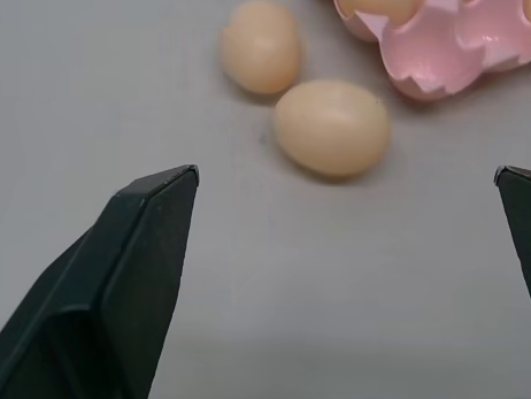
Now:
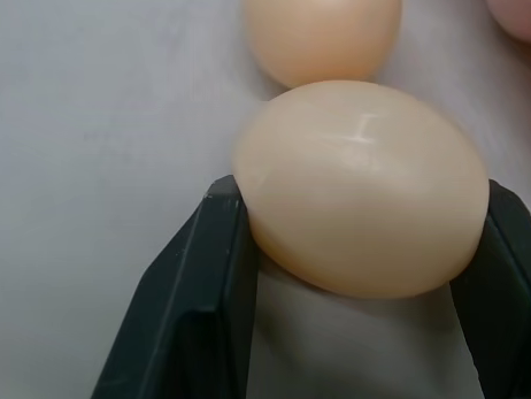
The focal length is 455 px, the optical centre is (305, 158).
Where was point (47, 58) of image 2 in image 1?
[118, 109]
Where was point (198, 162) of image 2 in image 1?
[221, 140]
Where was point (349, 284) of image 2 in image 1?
[311, 166]
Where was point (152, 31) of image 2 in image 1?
[169, 82]
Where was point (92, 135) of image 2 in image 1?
[160, 141]
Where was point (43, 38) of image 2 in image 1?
[110, 99]
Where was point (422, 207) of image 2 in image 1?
[331, 122]
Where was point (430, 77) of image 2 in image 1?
[325, 72]
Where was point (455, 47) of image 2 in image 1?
[335, 54]
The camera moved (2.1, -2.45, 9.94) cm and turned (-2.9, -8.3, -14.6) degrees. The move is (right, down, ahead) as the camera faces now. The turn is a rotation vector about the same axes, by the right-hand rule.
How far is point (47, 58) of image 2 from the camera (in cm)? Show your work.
In image 1: (118, 109)
Lens distortion: small
With the camera's turn undone = (118, 109) rotated by (2.9, 8.3, 14.6) degrees = (209, 53)
Parallax in x = 209 - 47 = 162 px
Pixels from centre = 209 - 305 = -96 px
Depth = (focal length × move right - pixels from centre × move ahead) / parallax = (455 × 2.1 - (-96) × 9.94) / 162 = (955.5 - (-954.24)) / 162 = 1909.74 / 162 = 11.8 cm
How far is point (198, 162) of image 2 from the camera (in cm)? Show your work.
In image 1: (221, 140)
Lens distortion: small
With the camera's turn undone = (221, 140) rotated by (2.9, 8.3, 14.6) degrees = (297, 105)
Parallax in x = 297 - 198 = 99 px
Pixels from centre = 297 - 305 = -8 px
Depth = (focal length × move right - pixels from centre × move ahead) / parallax = (455 × 2.1 - (-8) × 9.94) / 99 = (955.5 - (-79.52)) / 99 = 1035.02 / 99 = 10.5 cm
